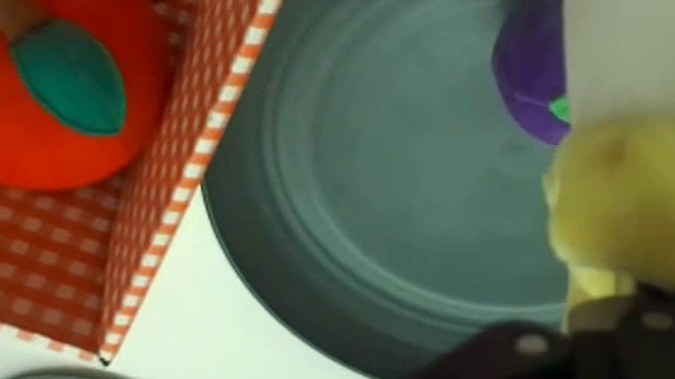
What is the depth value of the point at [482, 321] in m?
0.438
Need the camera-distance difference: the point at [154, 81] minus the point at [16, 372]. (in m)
-0.194
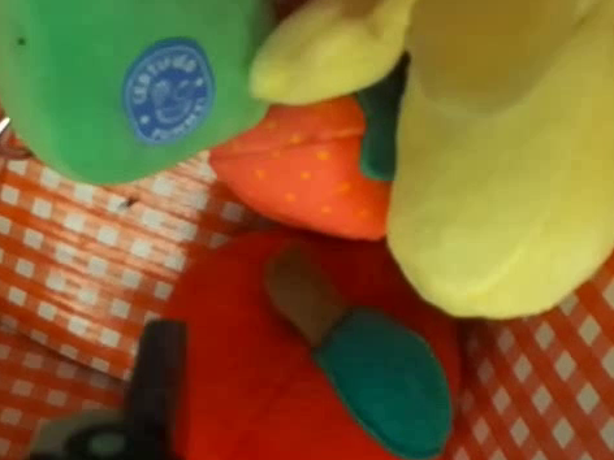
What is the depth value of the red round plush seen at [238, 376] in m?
0.218
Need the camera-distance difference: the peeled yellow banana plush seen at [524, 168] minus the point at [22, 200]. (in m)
-0.092
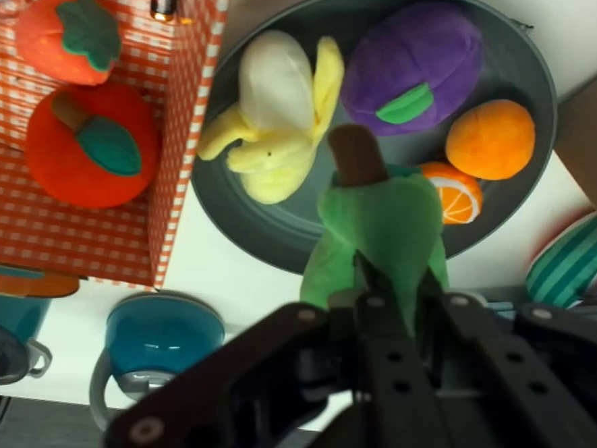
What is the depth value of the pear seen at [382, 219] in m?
0.162
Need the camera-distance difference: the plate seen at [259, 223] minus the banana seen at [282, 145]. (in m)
0.141
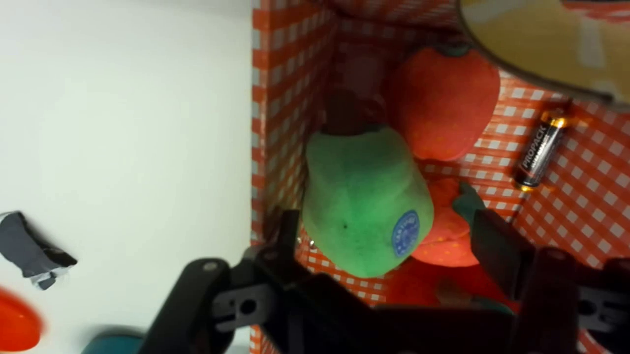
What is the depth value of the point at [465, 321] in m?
0.091
